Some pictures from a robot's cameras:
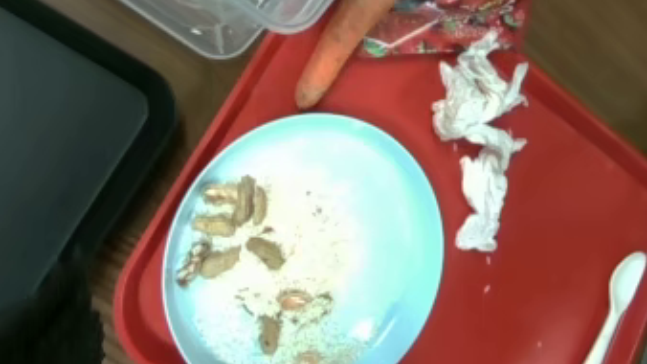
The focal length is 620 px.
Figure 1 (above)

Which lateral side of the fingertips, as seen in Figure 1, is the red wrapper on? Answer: right
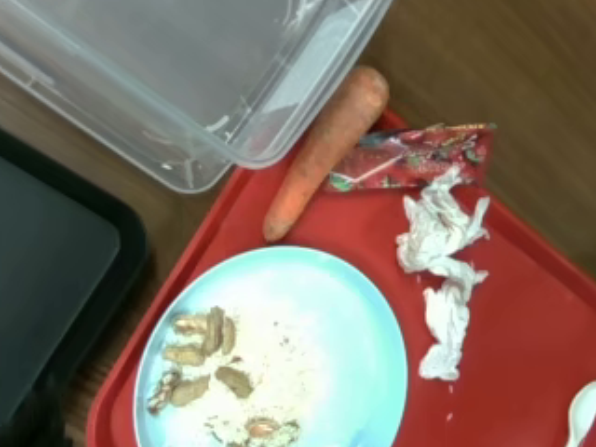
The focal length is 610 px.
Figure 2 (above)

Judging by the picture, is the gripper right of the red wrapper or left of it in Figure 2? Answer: left
